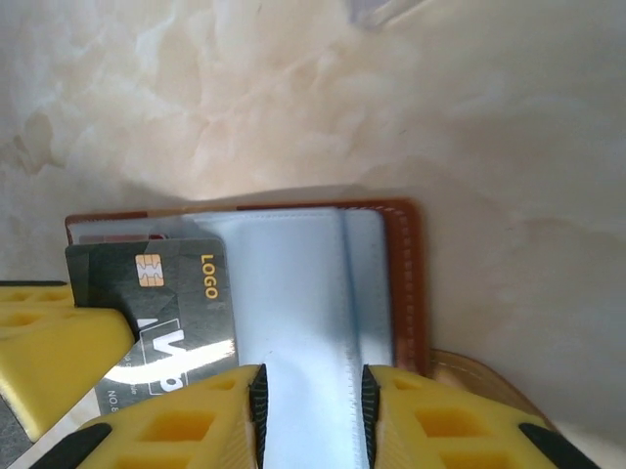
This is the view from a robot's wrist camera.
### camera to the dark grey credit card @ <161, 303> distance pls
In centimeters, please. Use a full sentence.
Looking through the camera, the dark grey credit card @ <161, 303> is about 13.1 cm away.

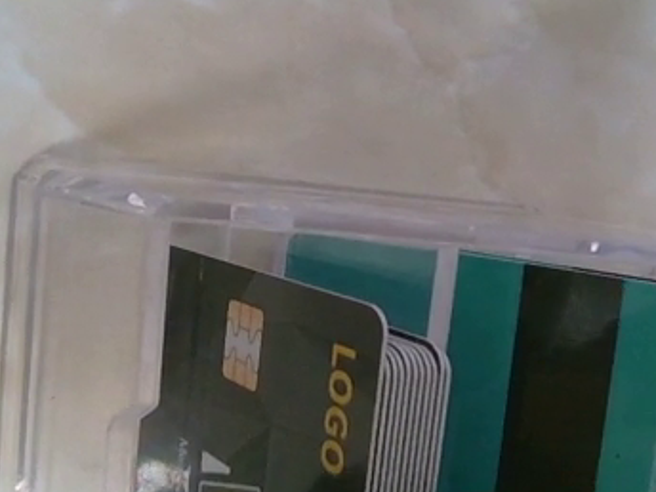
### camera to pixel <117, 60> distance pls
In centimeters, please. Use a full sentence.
Looking through the camera, pixel <117, 60> is about 12.2 cm away.

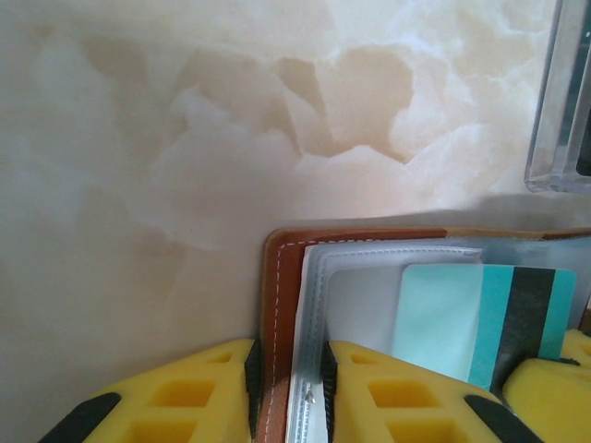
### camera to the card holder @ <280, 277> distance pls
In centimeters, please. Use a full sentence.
Looking through the camera, the card holder @ <280, 277> is about 8.6 cm away.

